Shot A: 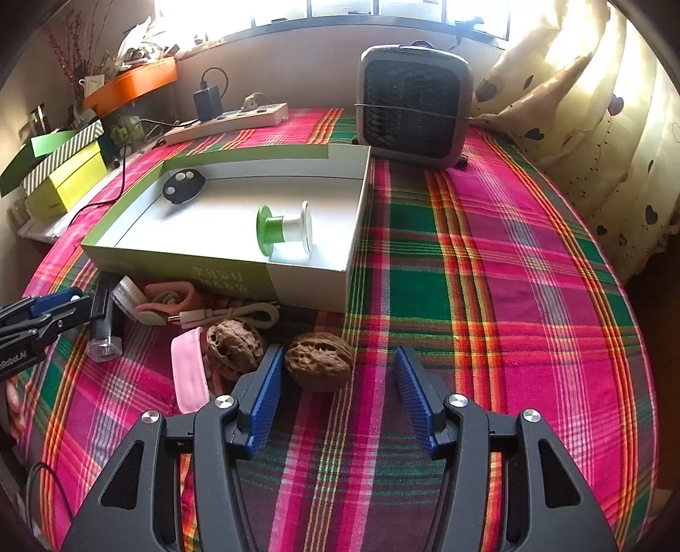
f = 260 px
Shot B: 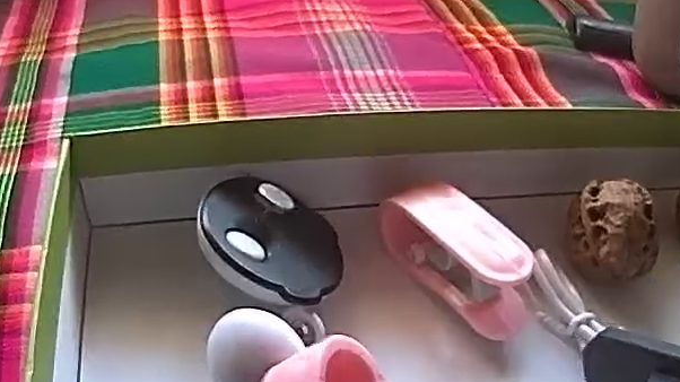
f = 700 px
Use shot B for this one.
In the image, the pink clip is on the right.
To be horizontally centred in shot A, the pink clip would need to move right.
